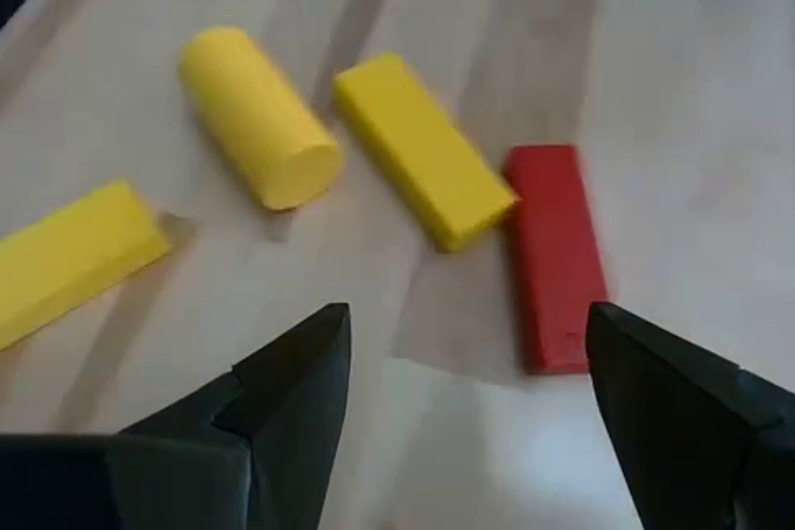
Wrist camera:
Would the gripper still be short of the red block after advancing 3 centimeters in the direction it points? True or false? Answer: True.
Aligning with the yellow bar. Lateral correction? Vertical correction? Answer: Left by 0.9 centimeters, then up by 2.1 centimeters.
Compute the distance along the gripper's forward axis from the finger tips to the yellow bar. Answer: 8.4 centimeters.
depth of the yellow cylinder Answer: 16.6 centimeters.
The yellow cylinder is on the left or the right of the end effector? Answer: Left.
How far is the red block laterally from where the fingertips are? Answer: Right by 3.2 centimeters.
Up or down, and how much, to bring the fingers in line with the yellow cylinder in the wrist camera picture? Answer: Up by 3.3 centimeters.
